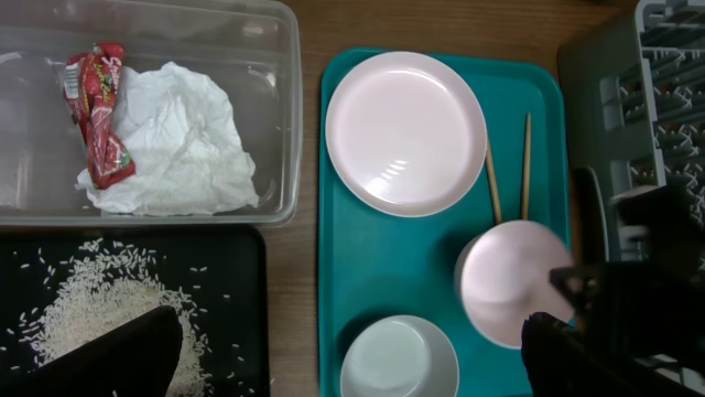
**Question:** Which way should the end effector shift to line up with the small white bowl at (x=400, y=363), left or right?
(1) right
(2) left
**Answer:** (1) right

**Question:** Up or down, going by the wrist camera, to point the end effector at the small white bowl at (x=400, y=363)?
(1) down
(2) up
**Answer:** (1) down

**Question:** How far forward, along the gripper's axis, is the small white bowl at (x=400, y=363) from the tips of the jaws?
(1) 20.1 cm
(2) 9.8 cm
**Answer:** (1) 20.1 cm

